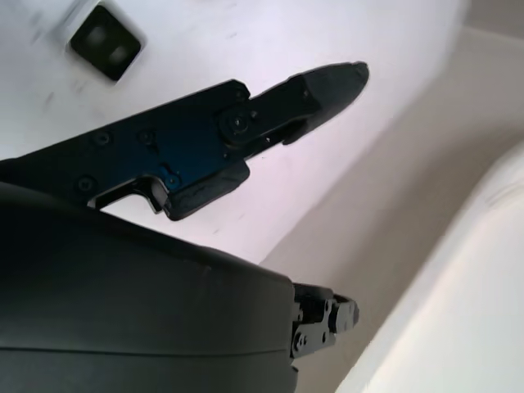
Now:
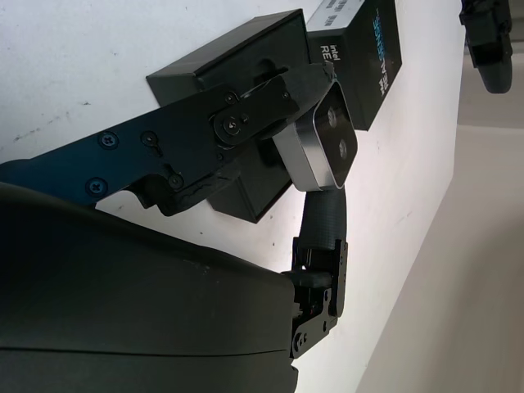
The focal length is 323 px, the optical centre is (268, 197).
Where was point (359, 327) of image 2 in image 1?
[308, 174]
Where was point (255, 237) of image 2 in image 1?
[219, 12]
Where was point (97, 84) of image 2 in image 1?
out of view
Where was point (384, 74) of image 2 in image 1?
out of view
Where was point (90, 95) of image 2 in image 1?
out of view
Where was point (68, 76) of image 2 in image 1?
out of view
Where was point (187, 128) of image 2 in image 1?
on the gripper
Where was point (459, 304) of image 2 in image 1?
[404, 189]
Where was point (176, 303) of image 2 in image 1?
on the gripper
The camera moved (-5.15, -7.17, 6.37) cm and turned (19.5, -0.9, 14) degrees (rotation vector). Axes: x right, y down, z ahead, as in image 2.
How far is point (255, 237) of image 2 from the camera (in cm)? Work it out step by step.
Match in image 1: (219, 12)
Lens distortion: small
With the camera's turn undone = (219, 12) rotated by (-19.5, 0.9, -14) degrees = (204, 152)
Shift in y = 152 - 237 = -85 px
Pixels from centre = 152 - 197 = -45 px
Depth = (focal length × move down - pixels from centre × move ahead) / shift = (323 × (-7.17) - (-45) × 6.37) / (-85) = (-2315.91 - (-286.65)) / (-85) = -2029.26 / (-85) = 23.9 cm
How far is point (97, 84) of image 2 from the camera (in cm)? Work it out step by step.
Match in image 1: out of view, so can't triangulate
Depth ≈ 12.8 cm
